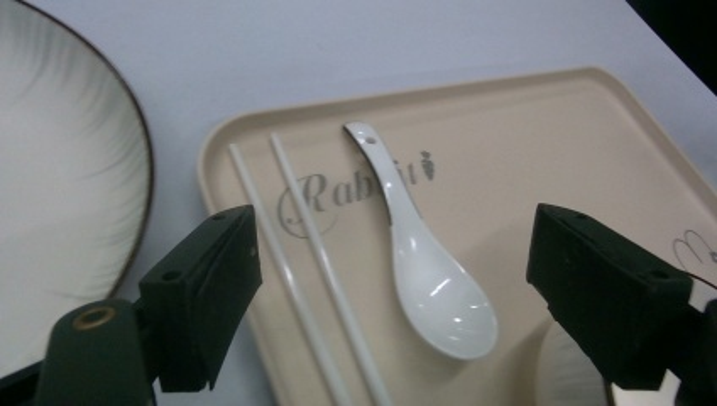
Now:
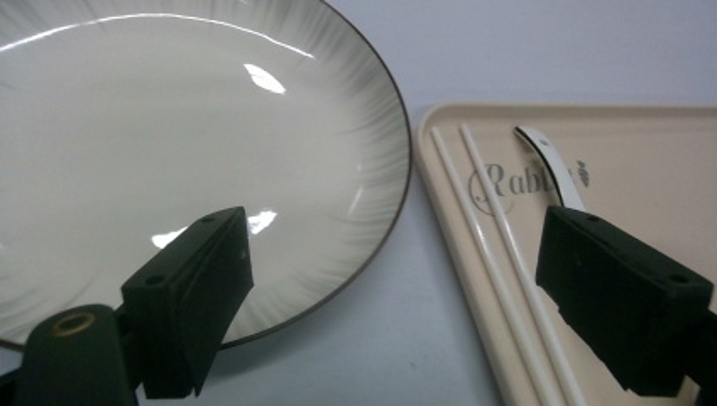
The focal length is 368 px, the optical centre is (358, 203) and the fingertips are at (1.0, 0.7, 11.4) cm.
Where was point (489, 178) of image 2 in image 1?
[303, 193]
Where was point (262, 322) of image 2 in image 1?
out of view
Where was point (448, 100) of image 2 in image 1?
[251, 109]
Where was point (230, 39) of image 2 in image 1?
out of view
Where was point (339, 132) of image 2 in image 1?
[85, 175]
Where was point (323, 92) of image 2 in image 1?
[64, 125]
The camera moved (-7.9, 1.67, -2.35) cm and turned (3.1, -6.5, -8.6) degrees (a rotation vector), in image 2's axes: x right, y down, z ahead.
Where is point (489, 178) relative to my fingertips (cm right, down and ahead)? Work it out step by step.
In image 1: (303, 193)
Lens distortion: small
Corrected for the turn = (303, 193) rotated by (-3.1, 6.5, 8.6) degrees = (346, 208)
Parallax in x = 346 - 489 = -143 px
Pixels from centre = 346 - 358 = -12 px
Depth = (focal length × move right - pixels from centre × move ahead) / parallax = (368 × (-7.9) - (-12) × (-2.35)) / (-143) = (-2907.2 - 28.2) / (-143) = -2935.4 / (-143) = 20.5 cm
Right of the camera = (x - centre x) × depth / focal length = (489 - 358) × 20.5 / 368 = 7.3 cm
Down from the camera = (y - centre y) × depth / focal length = (178 - 203) × 20.5 / 368 = -1.4 cm
From the fingertips = (right, down, depth) - fingertips = (7.3, -1.4, 20.5) - (1.0, 0.7, 11.4) = (6.3, -2.1, 9.1) cm
Would closing now pinch that exact spot? no
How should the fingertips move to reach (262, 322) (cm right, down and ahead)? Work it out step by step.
In image 1: out of view, so can't triangulate
Depth ≈ 12.9 cm
Right of the camera = (x - centre x) × depth / focal length = (262 - 358) × 12.9 / 368 = -3.4 cm
Down from the camera = (y - centre y) × depth / focal length = (322 - 203) × 12.9 / 368 = 4.2 cm
From the fingertips = (right, down, depth) - fingertips = (-3.4, 4.2, 12.9) - (1.0, 0.7, 11.4) = (-4.4, 3.5, 1.5) cm
Would closing now pinch that exact spot? no
